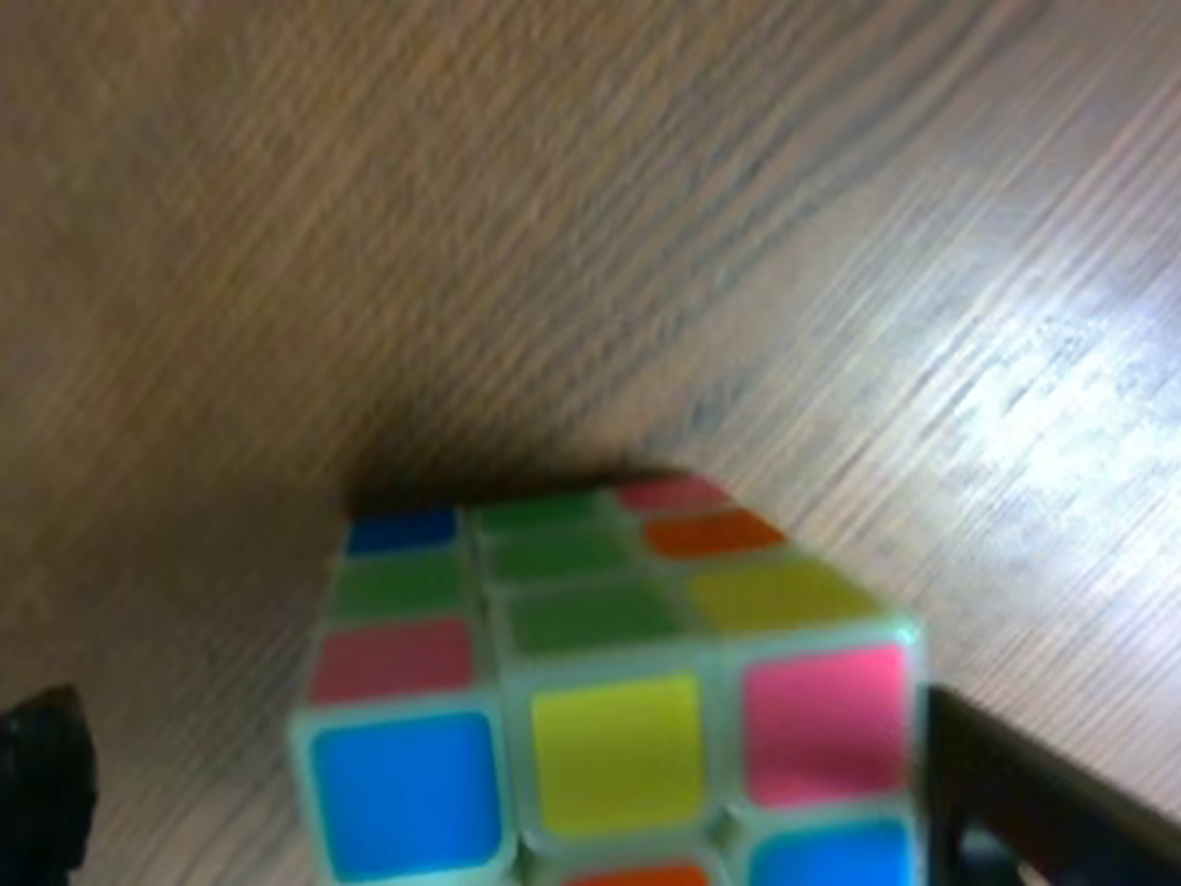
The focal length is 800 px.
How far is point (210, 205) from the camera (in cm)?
11.4
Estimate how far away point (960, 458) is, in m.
0.127
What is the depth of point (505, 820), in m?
0.070
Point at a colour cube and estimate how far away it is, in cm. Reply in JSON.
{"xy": [611, 692], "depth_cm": 6.9}
